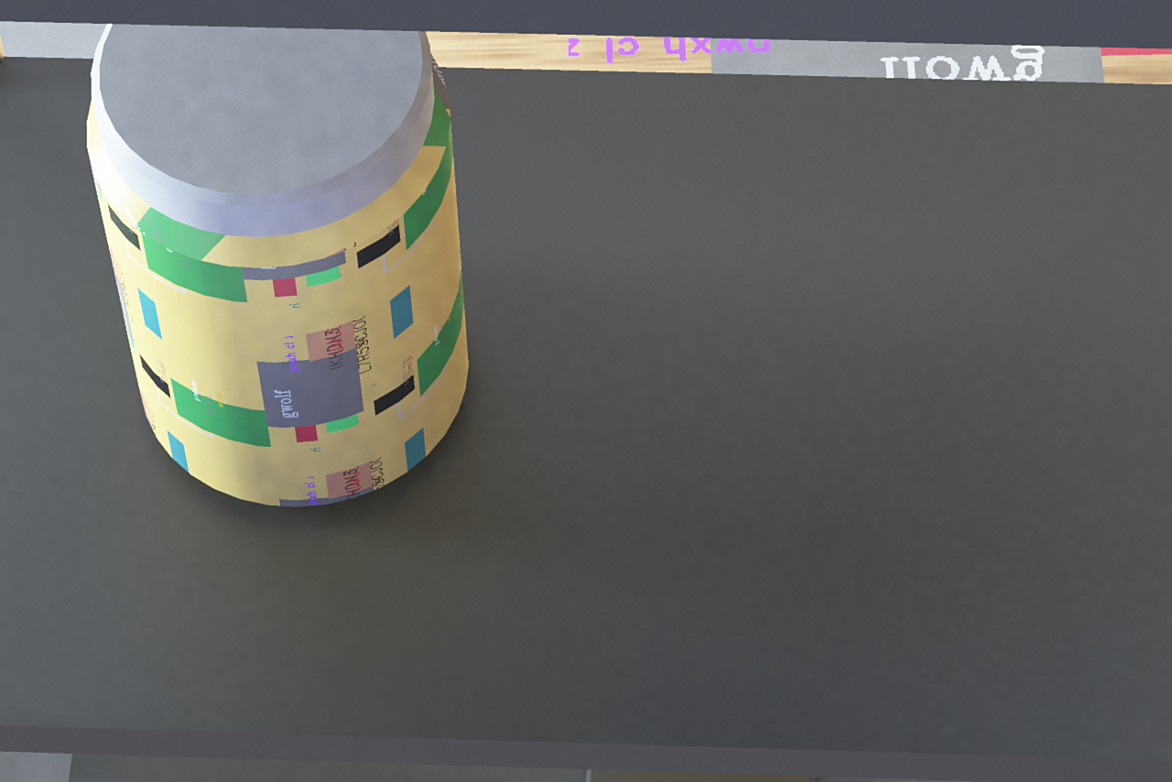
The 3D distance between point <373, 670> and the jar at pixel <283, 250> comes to 5 in.
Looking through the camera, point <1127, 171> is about 36 in away.
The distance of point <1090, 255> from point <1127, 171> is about 1 in.
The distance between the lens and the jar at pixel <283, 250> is 30 in.
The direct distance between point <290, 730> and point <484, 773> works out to 12 in.
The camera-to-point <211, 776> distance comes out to 44 in.
